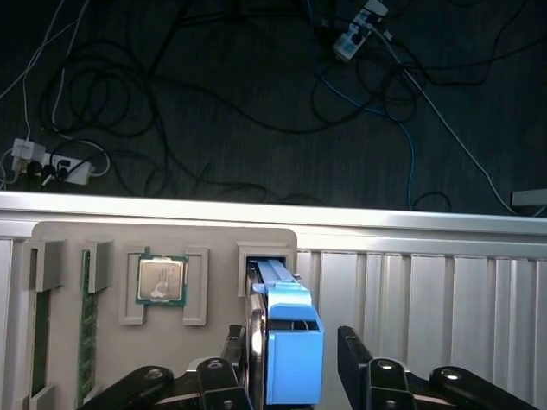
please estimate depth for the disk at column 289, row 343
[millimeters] 124 millimeters
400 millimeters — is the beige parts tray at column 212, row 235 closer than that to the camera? yes
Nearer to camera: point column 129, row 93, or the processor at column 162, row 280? the processor at column 162, row 280
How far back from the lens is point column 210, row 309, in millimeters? 269 millimeters
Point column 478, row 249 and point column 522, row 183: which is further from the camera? point column 522, row 183
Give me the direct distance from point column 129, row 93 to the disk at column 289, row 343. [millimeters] 1164 millimeters
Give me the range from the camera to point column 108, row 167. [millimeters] 1087 millimeters
